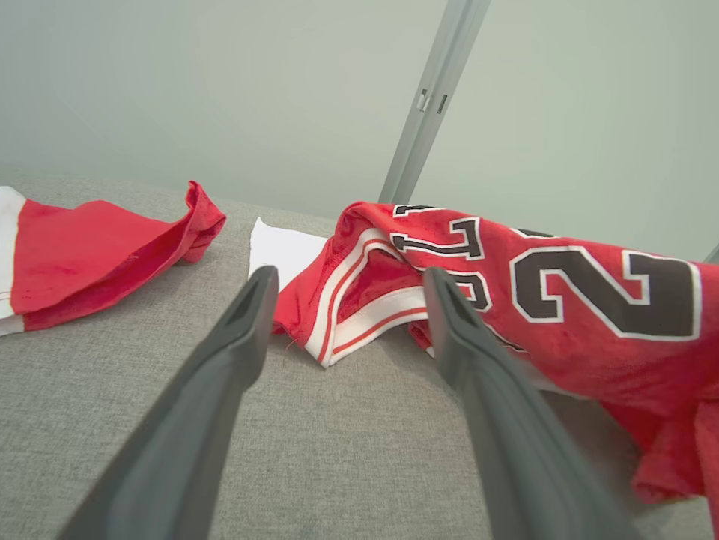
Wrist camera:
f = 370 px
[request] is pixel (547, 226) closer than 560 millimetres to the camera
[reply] No
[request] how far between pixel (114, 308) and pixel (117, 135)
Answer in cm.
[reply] 45.5 centimetres
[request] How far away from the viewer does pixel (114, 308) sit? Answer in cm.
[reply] 21.5 centimetres
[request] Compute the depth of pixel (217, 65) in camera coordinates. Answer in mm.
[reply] 503 millimetres
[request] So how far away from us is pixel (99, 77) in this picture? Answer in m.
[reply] 0.484 metres
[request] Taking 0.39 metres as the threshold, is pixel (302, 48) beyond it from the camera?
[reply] Yes
